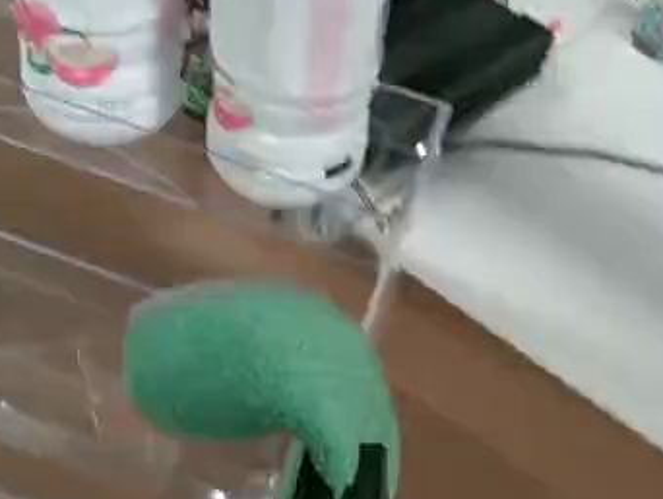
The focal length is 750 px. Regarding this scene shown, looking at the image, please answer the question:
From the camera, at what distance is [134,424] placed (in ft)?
1.453

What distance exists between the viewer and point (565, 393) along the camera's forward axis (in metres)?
0.496

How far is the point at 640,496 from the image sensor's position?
1.496ft

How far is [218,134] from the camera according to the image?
0.973ft

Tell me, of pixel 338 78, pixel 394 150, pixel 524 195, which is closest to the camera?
pixel 338 78

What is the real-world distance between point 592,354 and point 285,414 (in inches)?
16.68

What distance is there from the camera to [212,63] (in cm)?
28.0

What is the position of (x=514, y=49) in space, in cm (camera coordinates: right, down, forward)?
(16.4, -17.9, 65.3)

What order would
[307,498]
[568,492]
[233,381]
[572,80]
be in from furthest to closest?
[572,80] → [568,492] → [233,381] → [307,498]

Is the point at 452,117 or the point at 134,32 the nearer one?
the point at 134,32

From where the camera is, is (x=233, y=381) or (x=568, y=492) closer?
(x=233, y=381)

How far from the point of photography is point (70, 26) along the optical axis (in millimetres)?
275

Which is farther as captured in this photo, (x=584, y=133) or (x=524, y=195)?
(x=584, y=133)

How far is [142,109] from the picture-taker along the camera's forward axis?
309mm

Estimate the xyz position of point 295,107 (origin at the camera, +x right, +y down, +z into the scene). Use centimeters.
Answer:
(-1.2, -5.0, 26.6)

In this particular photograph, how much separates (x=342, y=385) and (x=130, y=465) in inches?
12.41

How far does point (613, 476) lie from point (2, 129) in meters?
0.392

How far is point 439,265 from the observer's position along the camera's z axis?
552mm

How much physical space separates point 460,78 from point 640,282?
0.220 meters

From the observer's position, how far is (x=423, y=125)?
319 millimetres

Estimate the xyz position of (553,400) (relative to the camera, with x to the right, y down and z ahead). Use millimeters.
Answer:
(147, 100, 492)

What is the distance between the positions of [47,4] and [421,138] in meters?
0.152

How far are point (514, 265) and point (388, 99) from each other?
0.281 meters
